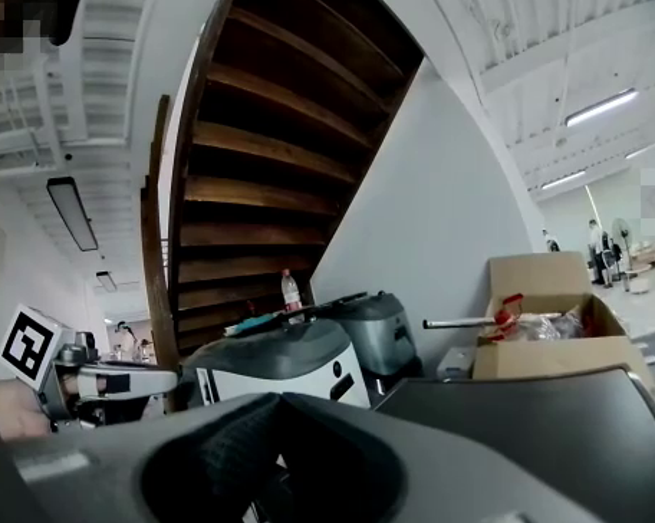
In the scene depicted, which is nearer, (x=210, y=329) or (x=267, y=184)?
(x=267, y=184)

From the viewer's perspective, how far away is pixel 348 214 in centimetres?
182.9

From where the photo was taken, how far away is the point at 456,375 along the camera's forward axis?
0.91 metres

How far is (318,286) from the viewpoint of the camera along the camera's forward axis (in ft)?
6.90

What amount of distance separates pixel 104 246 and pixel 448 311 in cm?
408.9

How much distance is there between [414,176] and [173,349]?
2125mm

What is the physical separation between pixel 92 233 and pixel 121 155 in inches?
40.57

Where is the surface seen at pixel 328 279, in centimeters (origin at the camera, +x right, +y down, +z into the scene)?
(1.0, 16.6, 202.6)

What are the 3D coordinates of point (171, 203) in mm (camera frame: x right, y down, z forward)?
(-808, -336, 954)

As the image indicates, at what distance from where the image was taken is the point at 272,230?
1.56m

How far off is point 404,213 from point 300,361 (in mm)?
1324

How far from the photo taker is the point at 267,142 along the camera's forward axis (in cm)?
112.8

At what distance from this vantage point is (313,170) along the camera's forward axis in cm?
138.4

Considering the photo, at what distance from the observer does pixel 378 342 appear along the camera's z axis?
1113mm

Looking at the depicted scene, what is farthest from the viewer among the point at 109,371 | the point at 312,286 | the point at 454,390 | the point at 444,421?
the point at 312,286

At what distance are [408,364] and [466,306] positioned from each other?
0.54m

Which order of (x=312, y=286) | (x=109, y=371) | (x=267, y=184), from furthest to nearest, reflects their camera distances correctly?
(x=312, y=286) > (x=267, y=184) > (x=109, y=371)

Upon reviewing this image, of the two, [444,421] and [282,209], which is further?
[282,209]

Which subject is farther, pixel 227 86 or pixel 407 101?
pixel 407 101

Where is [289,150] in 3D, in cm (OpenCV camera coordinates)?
(-20.7, -67.8, 124.0)

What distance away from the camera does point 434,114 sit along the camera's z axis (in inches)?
52.67

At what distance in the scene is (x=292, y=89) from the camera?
1.06 meters

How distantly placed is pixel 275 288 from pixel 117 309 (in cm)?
330.6
